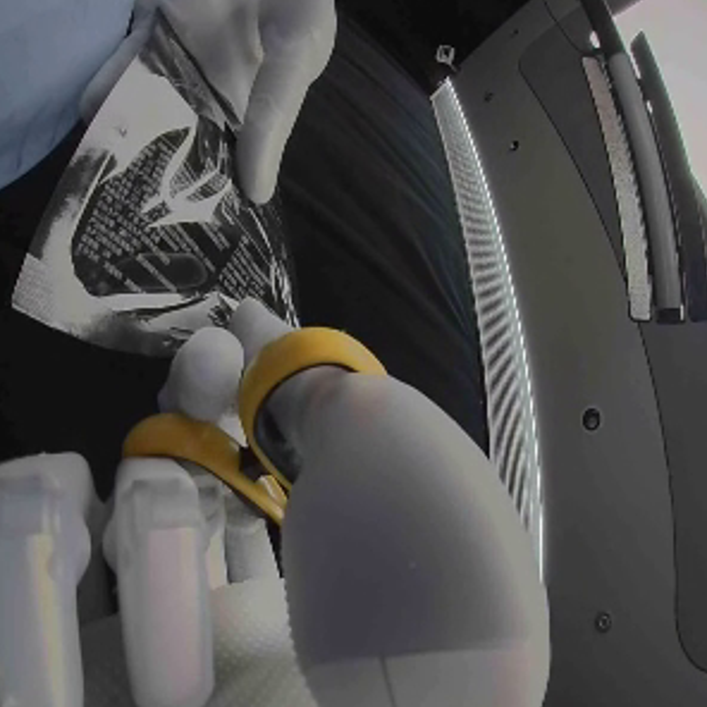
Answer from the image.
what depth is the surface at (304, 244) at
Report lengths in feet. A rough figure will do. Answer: 3 feet.
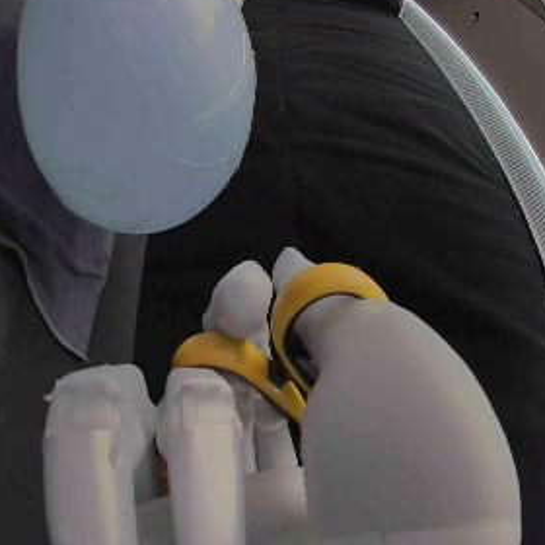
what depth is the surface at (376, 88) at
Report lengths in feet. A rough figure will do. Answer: 4 feet.
